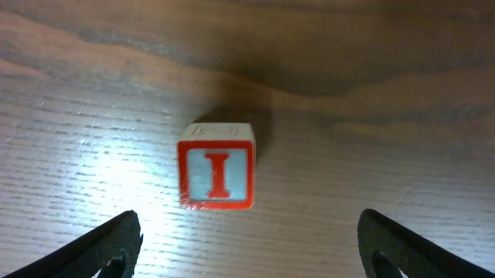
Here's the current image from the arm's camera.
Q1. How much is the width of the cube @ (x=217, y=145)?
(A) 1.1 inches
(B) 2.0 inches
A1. (A)

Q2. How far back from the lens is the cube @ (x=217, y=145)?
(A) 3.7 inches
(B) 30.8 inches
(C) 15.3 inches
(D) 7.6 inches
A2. (A)

